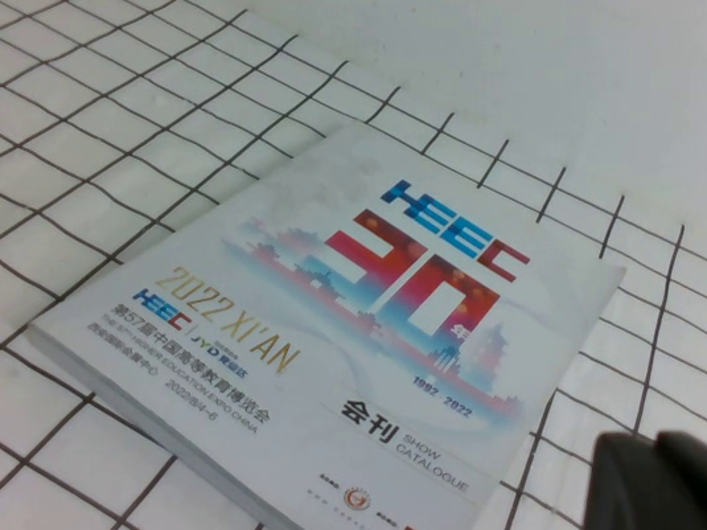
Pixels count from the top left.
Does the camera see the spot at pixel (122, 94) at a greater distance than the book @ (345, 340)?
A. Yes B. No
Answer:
A. Yes
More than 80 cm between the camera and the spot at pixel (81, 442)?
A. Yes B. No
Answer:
B. No
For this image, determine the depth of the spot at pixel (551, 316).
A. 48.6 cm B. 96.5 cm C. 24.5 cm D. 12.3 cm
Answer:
A. 48.6 cm
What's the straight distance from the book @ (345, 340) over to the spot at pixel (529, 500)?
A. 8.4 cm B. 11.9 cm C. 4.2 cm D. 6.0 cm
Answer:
B. 11.9 cm
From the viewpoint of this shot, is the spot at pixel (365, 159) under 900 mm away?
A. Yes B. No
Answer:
A. Yes
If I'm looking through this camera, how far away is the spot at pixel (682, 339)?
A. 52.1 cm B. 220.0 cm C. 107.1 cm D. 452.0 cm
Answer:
A. 52.1 cm
